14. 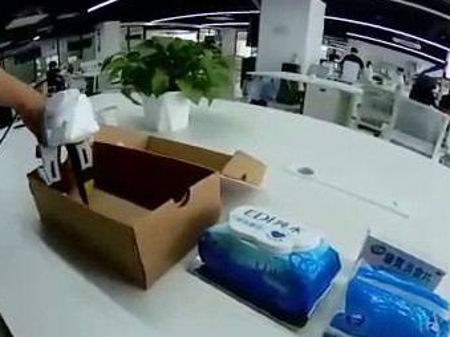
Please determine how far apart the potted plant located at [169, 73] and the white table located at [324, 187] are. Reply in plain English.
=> The real-world distance between the potted plant located at [169, 73] and the white table located at [324, 187] is approximately 51.2 cm.
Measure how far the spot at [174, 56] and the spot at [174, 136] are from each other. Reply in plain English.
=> The 3D distance between the spot at [174, 56] and the spot at [174, 136] comes to 23.7 cm.
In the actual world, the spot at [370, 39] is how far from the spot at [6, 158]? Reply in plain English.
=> The straight-line distance between the spot at [370, 39] and the spot at [6, 158] is 694.9 cm.
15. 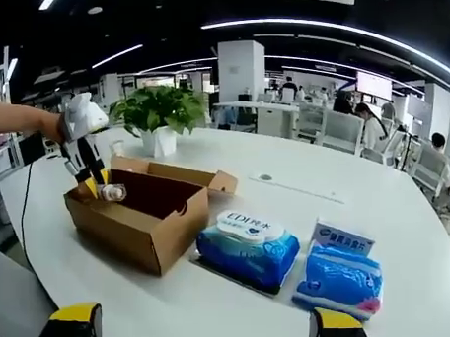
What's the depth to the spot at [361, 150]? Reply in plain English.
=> In camera coordinates, the spot at [361, 150] has a depth of 199.3 cm.
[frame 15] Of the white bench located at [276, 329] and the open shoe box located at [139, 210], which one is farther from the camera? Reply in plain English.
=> Comparing the open shoe box located at [139, 210] with the white bench located at [276, 329], the object at greater depth is the open shoe box.
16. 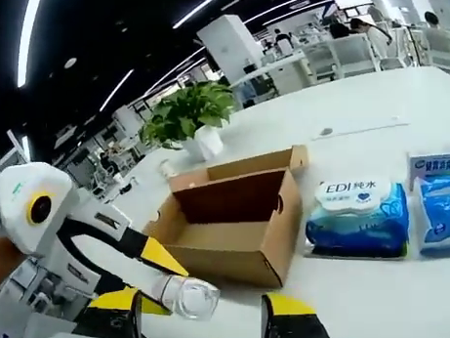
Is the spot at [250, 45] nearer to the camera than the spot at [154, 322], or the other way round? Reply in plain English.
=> The spot at [154, 322] and the spot at [250, 45] differ in depth, and the closer of them is the spot at [154, 322].
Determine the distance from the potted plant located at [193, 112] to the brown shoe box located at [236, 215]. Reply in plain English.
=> Straight-line distance, the potted plant located at [193, 112] to the brown shoe box located at [236, 215]: 44.5 cm.
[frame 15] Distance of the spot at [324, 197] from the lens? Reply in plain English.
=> In camera coordinates, the spot at [324, 197] has a depth of 52.8 cm.
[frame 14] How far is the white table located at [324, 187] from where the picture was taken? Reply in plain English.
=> The camera sees the white table located at [324, 187] at a depth of 54.5 cm.
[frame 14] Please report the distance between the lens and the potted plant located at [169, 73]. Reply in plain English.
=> Along the camera's viewing axis, the potted plant located at [169, 73] is 75.2 cm out.
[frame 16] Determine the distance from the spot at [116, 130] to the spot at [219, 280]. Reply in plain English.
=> From the spot at [116, 130] to the spot at [219, 280] it is 652.9 cm.
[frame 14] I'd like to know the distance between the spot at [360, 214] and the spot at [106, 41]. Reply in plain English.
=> A string stretched from the spot at [360, 214] to the spot at [106, 41] would measure 690.1 cm.
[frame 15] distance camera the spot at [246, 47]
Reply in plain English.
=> Along the camera's viewing axis, the spot at [246, 47] is 505.4 cm out.
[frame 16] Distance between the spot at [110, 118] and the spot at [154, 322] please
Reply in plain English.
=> In the real scene, the spot at [110, 118] and the spot at [154, 322] are separated by 659.3 cm, point to point.
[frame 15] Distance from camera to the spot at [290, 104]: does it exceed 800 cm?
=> No
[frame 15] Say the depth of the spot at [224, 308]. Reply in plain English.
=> Looking through the camera, the spot at [224, 308] is about 23.4 cm away.
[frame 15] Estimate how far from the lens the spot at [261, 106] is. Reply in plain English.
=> The distance from the camera to the spot at [261, 106] is 327.9 cm.
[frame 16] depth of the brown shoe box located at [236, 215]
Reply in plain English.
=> The z-distance from the camera to the brown shoe box located at [236, 215] is 41.3 cm.
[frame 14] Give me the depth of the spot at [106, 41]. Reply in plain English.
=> By my estimate, the spot at [106, 41] is 578.5 cm from the camera.
